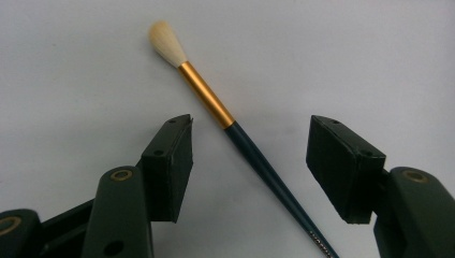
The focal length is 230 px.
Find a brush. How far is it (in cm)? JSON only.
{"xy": [161, 34], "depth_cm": 10.5}
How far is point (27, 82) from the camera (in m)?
0.102
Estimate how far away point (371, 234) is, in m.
0.139
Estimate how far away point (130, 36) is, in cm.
10.8
